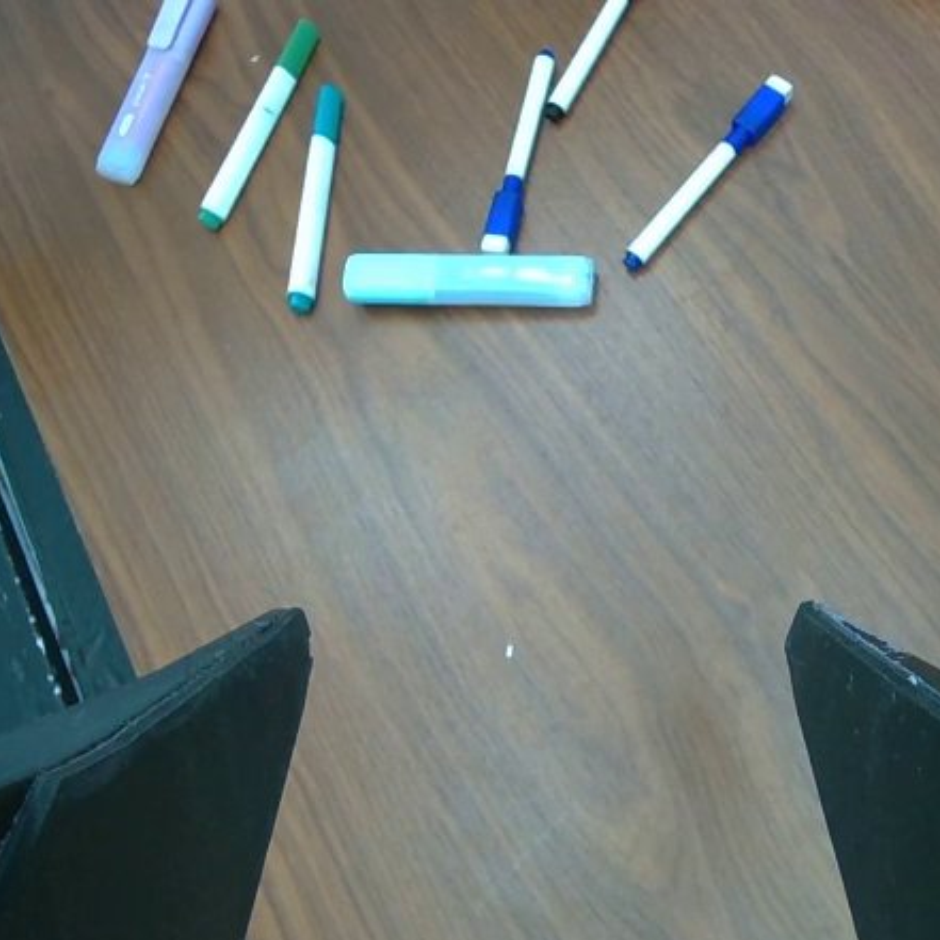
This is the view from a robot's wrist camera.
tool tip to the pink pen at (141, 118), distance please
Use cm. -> ~43.5 cm
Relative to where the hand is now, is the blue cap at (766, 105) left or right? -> right
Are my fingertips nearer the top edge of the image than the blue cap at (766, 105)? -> no
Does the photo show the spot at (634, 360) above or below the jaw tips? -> above
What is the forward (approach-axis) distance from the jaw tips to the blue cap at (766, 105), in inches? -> ~12.0 in
